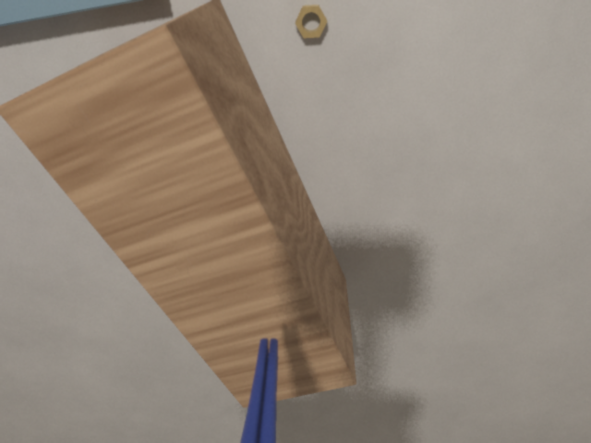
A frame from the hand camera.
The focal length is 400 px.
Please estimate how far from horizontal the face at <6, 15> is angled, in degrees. 0
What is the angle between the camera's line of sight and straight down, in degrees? 34
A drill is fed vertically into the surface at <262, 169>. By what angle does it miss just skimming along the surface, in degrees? 0
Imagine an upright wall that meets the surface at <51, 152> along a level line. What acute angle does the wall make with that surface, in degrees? 90
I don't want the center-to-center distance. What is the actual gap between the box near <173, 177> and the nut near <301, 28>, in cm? 2.9
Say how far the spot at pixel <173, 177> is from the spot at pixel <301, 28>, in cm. 9.5
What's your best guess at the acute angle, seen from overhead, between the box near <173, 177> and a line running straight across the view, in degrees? 68
